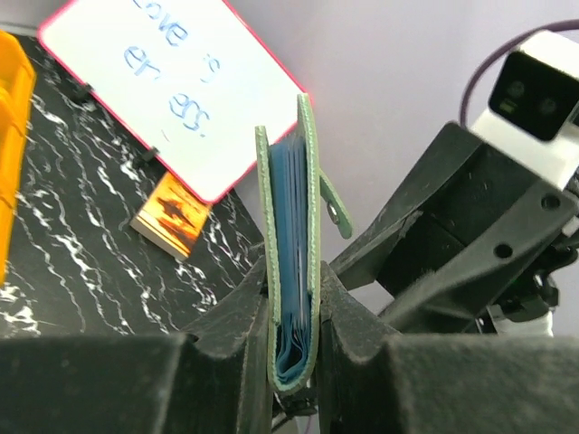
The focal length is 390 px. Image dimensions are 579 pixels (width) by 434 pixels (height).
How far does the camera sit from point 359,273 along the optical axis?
205mm

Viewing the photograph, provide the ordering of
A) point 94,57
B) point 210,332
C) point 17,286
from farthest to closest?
point 94,57 → point 17,286 → point 210,332

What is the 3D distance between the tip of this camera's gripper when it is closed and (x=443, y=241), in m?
0.108

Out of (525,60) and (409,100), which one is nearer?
(525,60)

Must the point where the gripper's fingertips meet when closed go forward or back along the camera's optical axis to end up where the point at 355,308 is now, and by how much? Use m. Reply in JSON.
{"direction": "back", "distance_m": 0.054}

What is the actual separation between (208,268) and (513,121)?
599 mm

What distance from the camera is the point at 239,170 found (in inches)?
30.20

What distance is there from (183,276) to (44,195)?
9.46 inches

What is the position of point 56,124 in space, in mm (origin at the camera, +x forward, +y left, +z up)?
(645, 379, 151)

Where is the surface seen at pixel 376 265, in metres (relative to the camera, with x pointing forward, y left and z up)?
(0.218, -0.049, -0.027)

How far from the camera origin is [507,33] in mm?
617

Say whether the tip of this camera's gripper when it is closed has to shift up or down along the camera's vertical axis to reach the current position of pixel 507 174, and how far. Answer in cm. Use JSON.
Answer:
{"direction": "up", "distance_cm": 4.1}

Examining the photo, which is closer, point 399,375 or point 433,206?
point 399,375

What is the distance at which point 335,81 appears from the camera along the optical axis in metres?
0.764

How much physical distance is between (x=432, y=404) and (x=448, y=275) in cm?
15.6

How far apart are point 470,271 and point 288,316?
0.108 metres

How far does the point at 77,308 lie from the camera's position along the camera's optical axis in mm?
524

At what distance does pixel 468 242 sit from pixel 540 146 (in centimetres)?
6.5

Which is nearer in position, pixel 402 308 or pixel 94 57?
pixel 402 308

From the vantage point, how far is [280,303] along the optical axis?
0.101m

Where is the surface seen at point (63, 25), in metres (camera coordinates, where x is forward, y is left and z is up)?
(0.686, 0.391, 0.332)

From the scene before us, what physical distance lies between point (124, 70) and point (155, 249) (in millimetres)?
331

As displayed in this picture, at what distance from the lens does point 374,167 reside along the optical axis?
76.5 centimetres

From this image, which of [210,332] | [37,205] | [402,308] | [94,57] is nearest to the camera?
[210,332]

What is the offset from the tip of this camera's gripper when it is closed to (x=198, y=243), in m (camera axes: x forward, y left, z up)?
(0.589, 0.172, -0.031)

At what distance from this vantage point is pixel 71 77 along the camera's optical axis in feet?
2.345

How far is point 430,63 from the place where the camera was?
0.679m
